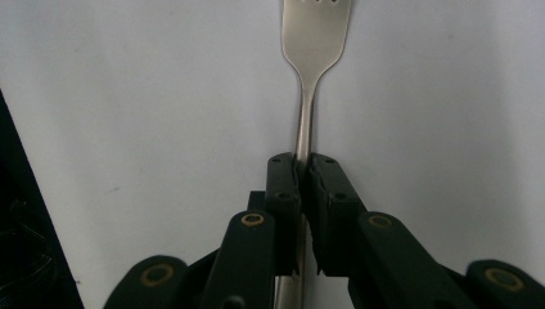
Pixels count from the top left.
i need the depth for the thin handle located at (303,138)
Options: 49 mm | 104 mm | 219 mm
104 mm

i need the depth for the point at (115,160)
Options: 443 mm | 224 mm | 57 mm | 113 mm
113 mm

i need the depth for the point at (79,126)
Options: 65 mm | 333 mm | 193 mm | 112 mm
112 mm

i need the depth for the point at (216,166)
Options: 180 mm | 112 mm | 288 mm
112 mm

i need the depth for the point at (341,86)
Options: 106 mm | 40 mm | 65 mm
106 mm

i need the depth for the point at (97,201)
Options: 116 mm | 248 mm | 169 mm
116 mm

